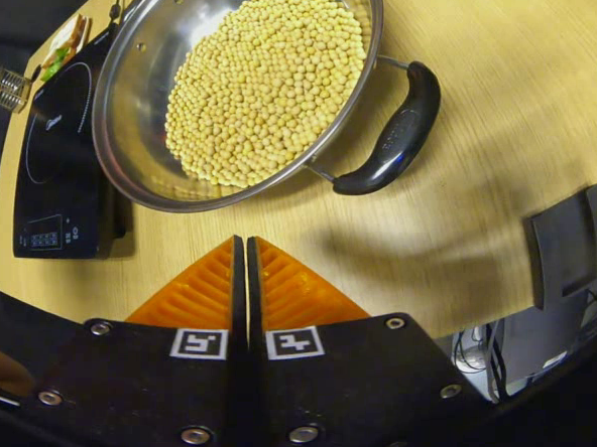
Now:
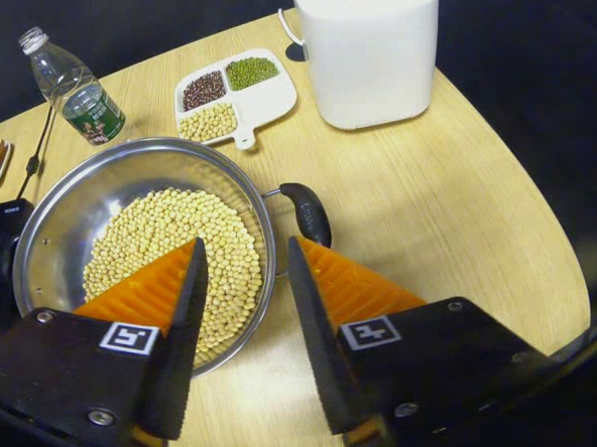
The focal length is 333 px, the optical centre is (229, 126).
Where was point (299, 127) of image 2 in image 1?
out of view
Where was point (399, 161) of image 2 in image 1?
out of view
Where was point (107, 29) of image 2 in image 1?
out of view
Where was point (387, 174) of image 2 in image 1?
out of view
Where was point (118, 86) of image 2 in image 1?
out of view
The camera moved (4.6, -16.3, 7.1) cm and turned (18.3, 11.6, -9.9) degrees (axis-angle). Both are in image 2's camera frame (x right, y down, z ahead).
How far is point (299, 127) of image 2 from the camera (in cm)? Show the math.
In image 1: out of view, so can't triangulate
Estimated depth ≈ 32.1 cm
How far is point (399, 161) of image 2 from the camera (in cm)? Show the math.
In image 1: out of view, so can't triangulate
Estimated depth ≈ 24.9 cm
